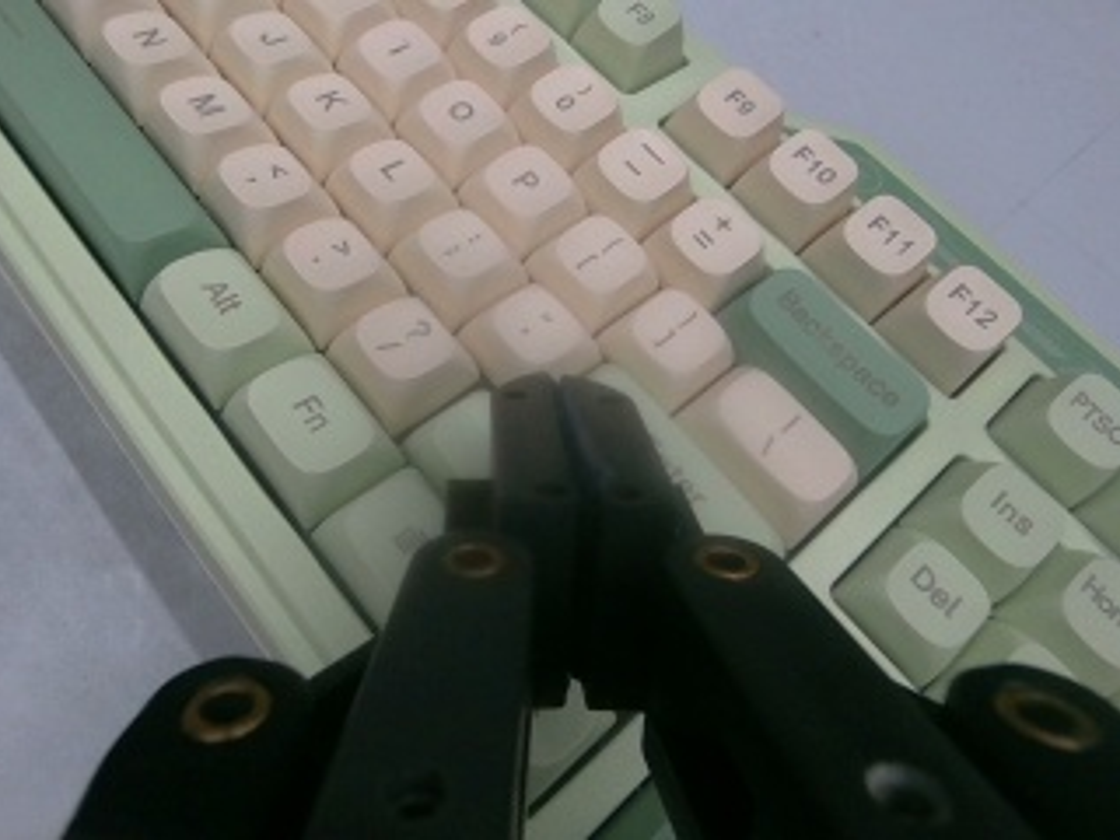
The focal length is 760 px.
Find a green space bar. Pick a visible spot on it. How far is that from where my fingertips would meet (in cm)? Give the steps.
Where the fingertips would meet: pixel (551, 478), depth ≈ 11.2 cm
Green space bar: pixel (110, 180), depth ≈ 12.0 cm
Ahead = object depth − fingertip depth = 12.0 − 11.2 = 0.8 cm
Right of the fingertips ≈ -7.0 cm
Down from the fingertips ≈ -4.7 cm
Straight-line distance = √(ahead² + right² + down²) = √(0.8² + (-7.0)² + (-4.7)²) = 8.5 cm
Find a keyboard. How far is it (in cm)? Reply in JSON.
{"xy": [337, 208], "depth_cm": 12.8}
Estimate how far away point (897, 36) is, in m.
0.241
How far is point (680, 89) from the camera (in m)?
0.157
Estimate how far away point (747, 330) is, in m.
0.127
